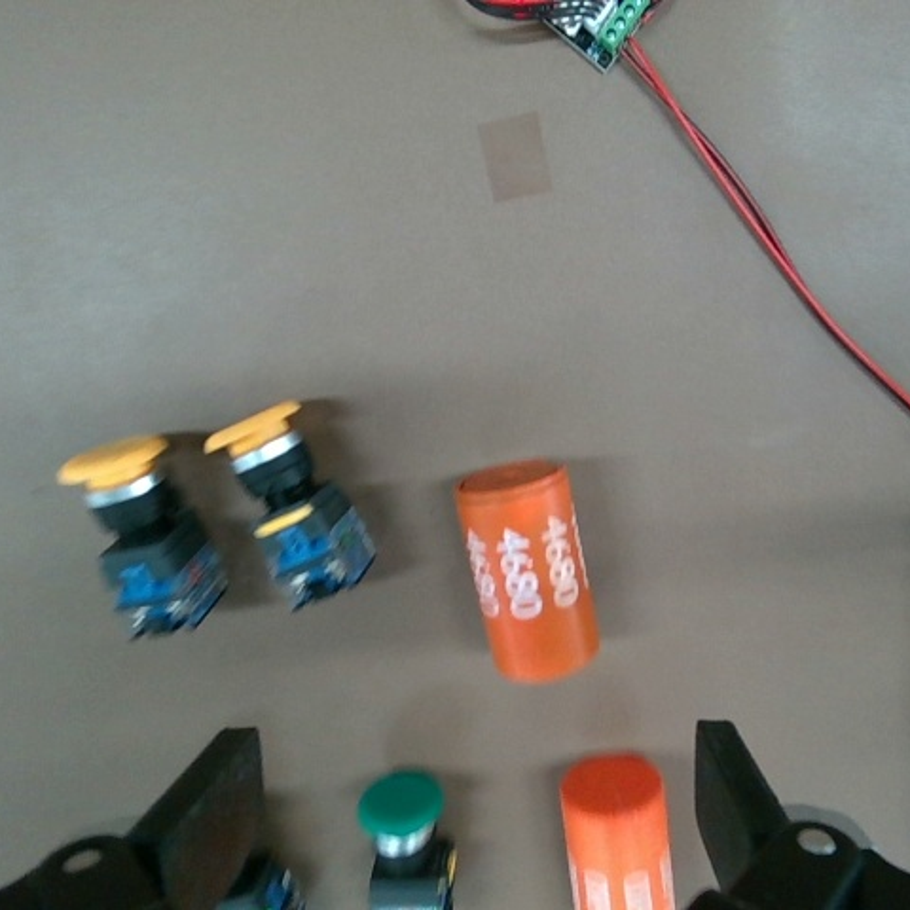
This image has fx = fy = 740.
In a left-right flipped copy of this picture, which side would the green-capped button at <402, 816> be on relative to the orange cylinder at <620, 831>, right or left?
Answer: right
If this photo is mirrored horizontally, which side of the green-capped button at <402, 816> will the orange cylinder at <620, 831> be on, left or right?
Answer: left
